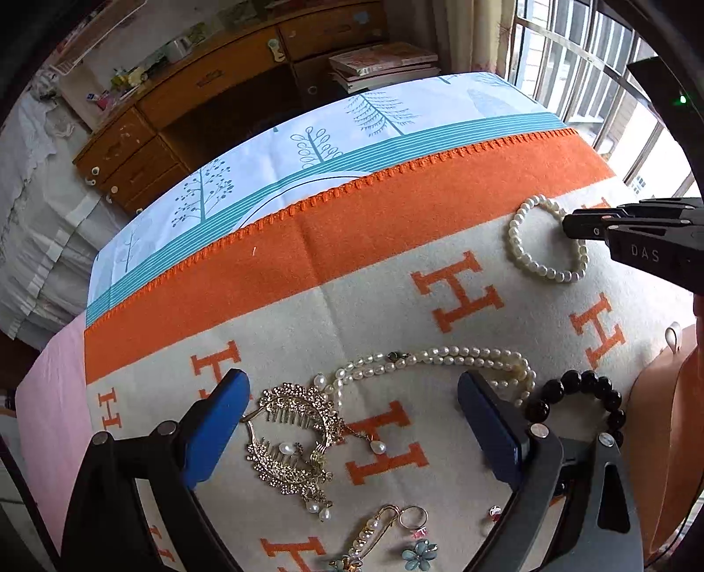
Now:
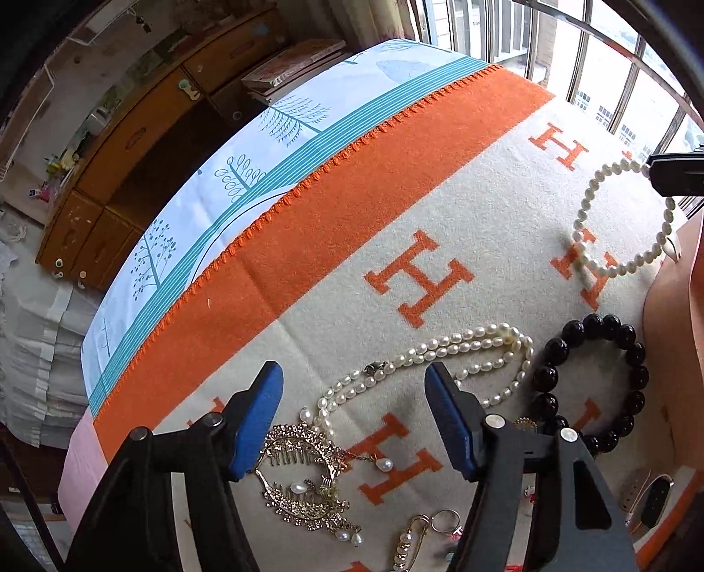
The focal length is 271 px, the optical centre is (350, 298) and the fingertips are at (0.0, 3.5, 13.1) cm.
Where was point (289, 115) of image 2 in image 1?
[377, 109]
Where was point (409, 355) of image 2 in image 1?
[432, 354]
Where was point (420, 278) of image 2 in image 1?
[459, 291]
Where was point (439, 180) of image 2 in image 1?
[497, 215]
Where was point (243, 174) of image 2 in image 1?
[320, 147]
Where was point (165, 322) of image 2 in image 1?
[200, 255]
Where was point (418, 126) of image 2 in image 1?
[492, 161]
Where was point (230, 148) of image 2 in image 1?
[312, 118]
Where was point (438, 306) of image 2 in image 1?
[466, 320]
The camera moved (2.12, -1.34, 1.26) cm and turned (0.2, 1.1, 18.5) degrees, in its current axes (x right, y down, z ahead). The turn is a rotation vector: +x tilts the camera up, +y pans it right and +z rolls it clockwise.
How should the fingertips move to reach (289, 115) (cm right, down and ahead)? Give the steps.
In image 1: (377, 109)
Lens distortion: too large to triangulate
Depth by eye ~ 23.3 cm
Right of the camera ~ -6.4 cm
Down from the camera ~ -19.3 cm
From the fingertips = (right, down, depth) - fingertips = (-6.4, -19.3, 23.3) - (0.0, 3.5, 13.1) = (-6.4, -22.8, 10.2) cm
If I closed now, would that point be between the fingertips? no
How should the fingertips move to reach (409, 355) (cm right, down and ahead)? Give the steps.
In image 1: (432, 354)
Lens distortion: too large to triangulate
Depth by eye ~ 13.6 cm
Right of the camera ~ 3.1 cm
Down from the camera ~ 3.0 cm
From the fingertips = (right, down, depth) - fingertips = (3.1, 3.0, 13.6) - (0.0, 3.5, 13.1) = (3.1, -0.5, 0.5) cm
If I closed now, would that point be between the fingertips? maybe
